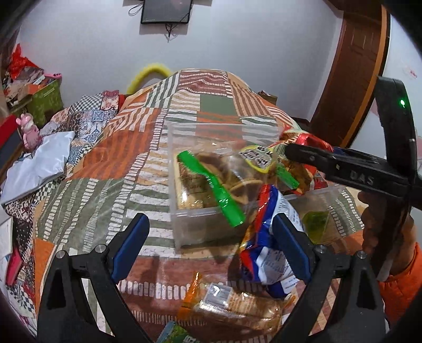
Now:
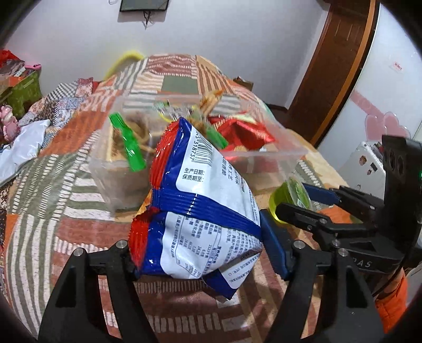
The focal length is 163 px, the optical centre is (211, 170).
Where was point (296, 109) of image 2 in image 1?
[318, 122]
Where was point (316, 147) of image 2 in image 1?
hidden
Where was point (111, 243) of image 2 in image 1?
[184, 282]
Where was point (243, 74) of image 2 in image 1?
[266, 87]
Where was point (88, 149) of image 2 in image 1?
[135, 176]
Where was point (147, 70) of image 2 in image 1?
[181, 88]
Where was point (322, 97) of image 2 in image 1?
[343, 109]
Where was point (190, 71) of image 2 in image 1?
[224, 90]
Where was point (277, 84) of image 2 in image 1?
[299, 96]
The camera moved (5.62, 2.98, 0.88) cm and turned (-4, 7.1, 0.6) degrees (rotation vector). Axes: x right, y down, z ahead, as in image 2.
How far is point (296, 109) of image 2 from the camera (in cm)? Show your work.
Same point in image 1: (318, 122)
Lens distortion: too large to triangulate
Depth by eye ≈ 199.1 cm
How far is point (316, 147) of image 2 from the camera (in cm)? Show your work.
Same point in image 1: hidden, so can't triangulate
Depth by eye ≈ 125.9 cm
